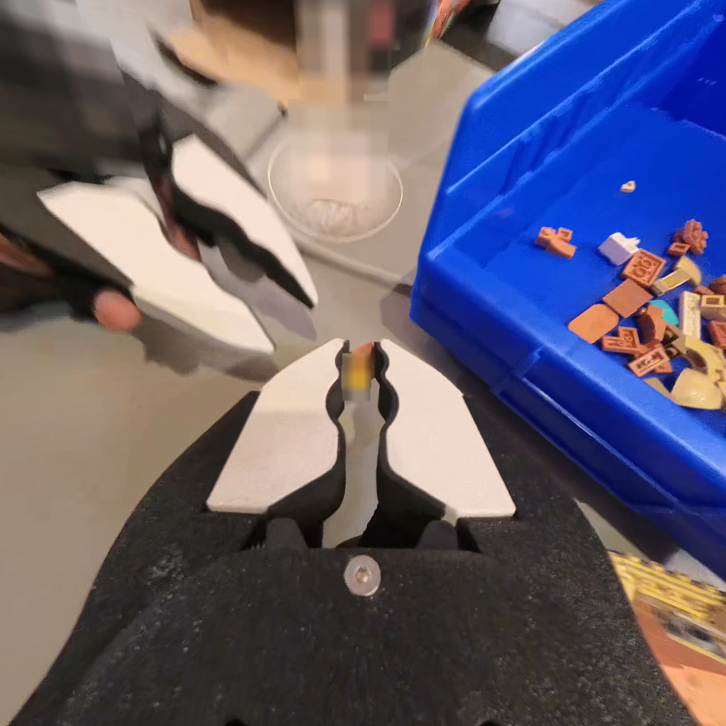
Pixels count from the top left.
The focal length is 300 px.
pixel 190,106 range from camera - 30.0 centimetres
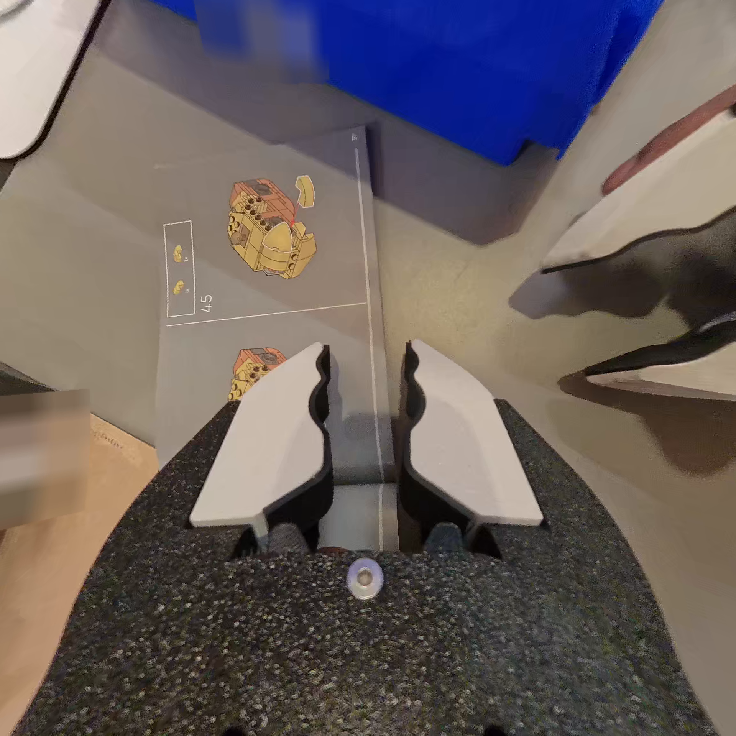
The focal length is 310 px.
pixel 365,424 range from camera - 15.1 centimetres
